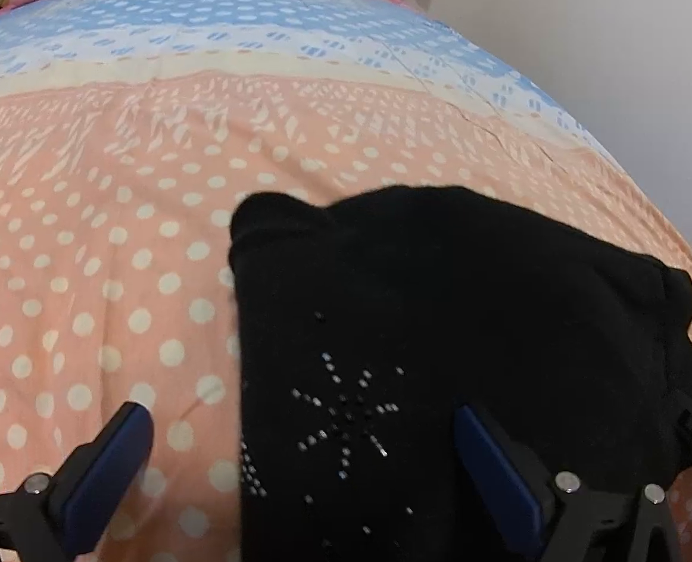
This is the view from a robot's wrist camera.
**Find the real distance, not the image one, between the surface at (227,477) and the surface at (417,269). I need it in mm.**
105 millimeters

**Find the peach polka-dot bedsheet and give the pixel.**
(13,282)

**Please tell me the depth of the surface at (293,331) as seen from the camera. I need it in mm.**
118 millimeters

